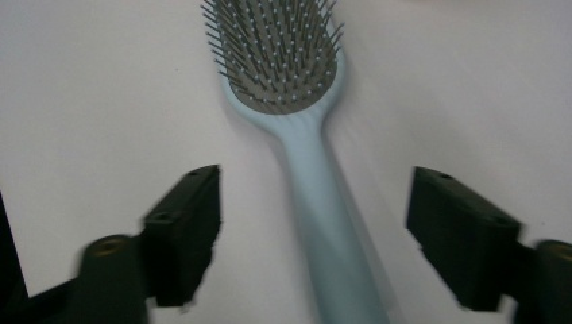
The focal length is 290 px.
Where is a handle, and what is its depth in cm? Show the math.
Position in the image: (344, 286)
Opposite edges: (303, 239), (351, 223)
Span in pixels = sqrt((351 - 303)**2 + (239 - 223)**2) = 51 px
Real span ~ 2.6 cm
Distance from the camera = focal length * real span / span in pixels = 290 * 2.6 / 51 = 14.8 cm
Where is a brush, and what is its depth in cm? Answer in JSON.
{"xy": [274, 37], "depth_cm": 15.1}
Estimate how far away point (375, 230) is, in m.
0.156
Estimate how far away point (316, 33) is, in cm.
15.5
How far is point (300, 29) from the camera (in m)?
0.151
